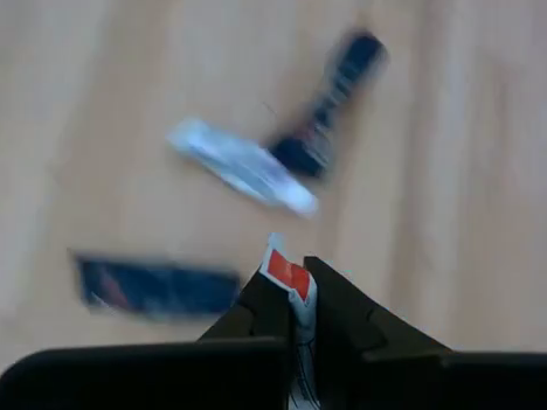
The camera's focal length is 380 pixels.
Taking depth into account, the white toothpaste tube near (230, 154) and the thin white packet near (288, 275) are 6.8in apart.
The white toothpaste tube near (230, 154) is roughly 1.3in across.
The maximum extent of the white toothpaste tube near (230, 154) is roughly 4.6in.
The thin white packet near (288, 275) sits 3.5in from the camera.
